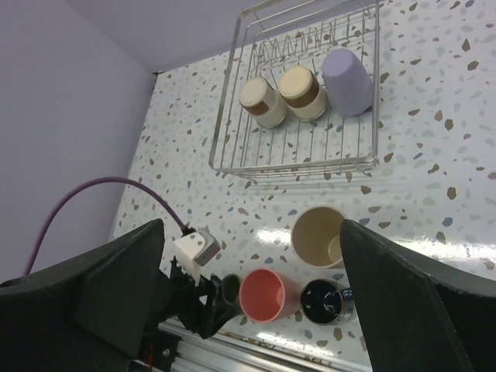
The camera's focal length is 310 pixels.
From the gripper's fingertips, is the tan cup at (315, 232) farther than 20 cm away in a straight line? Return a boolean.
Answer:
True
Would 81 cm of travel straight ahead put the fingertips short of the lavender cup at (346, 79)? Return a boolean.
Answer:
False
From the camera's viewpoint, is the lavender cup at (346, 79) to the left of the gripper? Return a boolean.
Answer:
False
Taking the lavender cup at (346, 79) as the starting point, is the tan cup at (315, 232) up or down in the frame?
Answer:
Down
